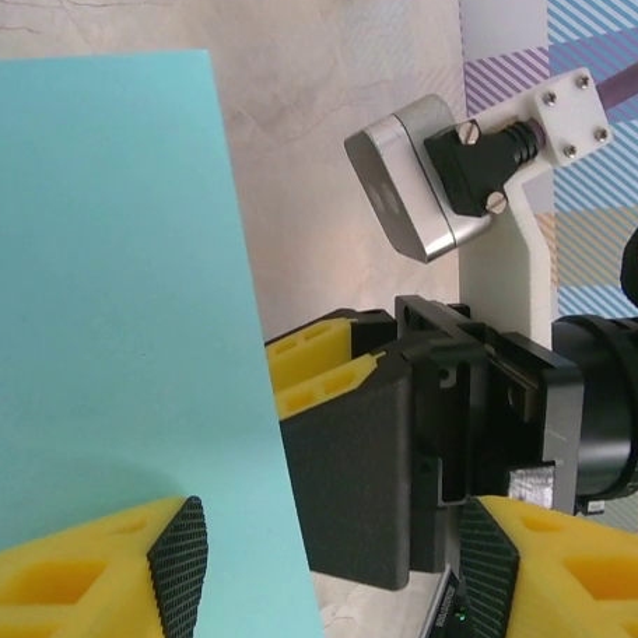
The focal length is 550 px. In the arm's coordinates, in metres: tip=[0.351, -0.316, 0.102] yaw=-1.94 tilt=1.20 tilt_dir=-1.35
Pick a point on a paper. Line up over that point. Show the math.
Paper: pixel (79, 370)
Going straight down, the gripper lands at: (14, 482)
Error right in the image ≈ -0.025 m, ignoring height (the point only appears right of the landing spot because of the viewpoint)
Error up in the image ≈ 0.027 m
Image right, in the arm's axes = (cos(yaw), sin(yaw)) = (cos(-1.94), sin(-1.94)) = (-0.361, -0.933)
Image up, in the arm's axes = (-sin(yaw), cos(yaw)) = (0.933, -0.361)
Move = error right × image right + error up × image up = -0.025 × (-0.361, -0.933) + 0.027 × (0.933, -0.361) = (0.034, 0.014) m
Goal = tip + move = (0.351, -0.316) + (0.034, 0.014) = (0.385, -0.302) m
Distance to move = √(0.034² + 0.014²) = 0.037 m
Lined up already (within 0.02 m)? 0.037 ≥ 0.02, so no
